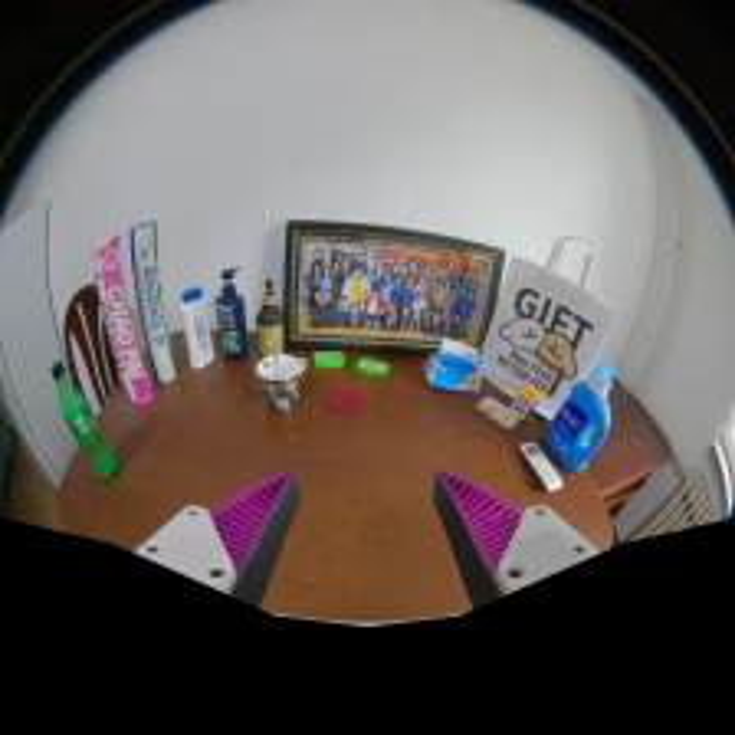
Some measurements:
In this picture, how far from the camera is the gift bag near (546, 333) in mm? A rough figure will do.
598mm.
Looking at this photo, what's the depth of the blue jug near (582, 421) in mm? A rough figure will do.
478mm.
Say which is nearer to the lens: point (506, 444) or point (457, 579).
Point (457, 579).
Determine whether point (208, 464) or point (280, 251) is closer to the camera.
Point (208, 464).
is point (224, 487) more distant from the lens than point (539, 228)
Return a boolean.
False
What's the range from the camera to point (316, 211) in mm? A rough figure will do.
691mm.
